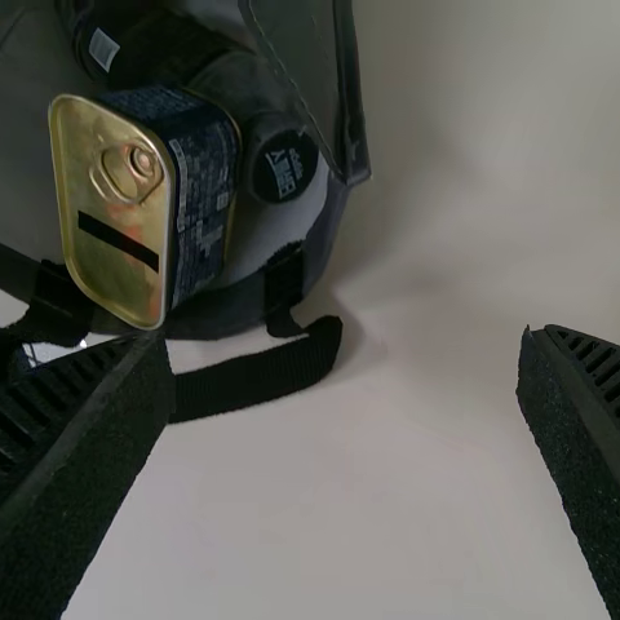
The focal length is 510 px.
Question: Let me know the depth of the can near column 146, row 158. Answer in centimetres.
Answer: 18.7

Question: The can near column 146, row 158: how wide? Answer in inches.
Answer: 2.9

